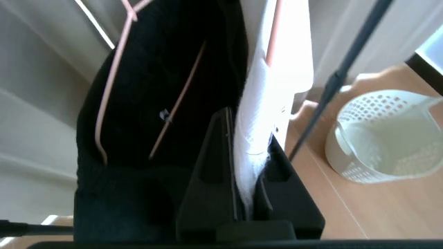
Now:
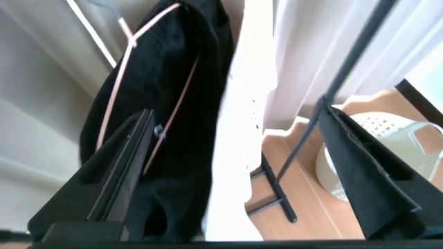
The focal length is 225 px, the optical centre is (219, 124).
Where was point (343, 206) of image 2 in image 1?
[356, 188]
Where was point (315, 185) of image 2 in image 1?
[325, 168]
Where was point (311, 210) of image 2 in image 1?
[322, 193]
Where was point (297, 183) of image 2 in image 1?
[307, 167]
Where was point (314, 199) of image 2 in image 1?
[325, 182]
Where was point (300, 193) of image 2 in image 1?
[310, 176]
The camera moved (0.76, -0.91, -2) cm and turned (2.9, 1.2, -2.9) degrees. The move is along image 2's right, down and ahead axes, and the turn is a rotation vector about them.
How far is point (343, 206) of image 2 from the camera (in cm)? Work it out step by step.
Match in image 1: (356, 188)
Lens distortion: small
Without the rotation = (356, 188) rotated by (-2.9, -1.2, 2.9) degrees = (348, 206)
Disparity in x = 348 - 343 = 5 px, too small to triangulate
Estimated depth ≈ 112.7 cm
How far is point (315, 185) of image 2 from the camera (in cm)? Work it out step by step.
Match in image 1: (325, 168)
Lens distortion: small
Without the rotation = (325, 168) rotated by (-2.9, -1.2, 2.9) degrees = (318, 185)
Disparity in x = 318 - 315 = 3 px, too small to triangulate
Estimated depth ≈ 119.8 cm
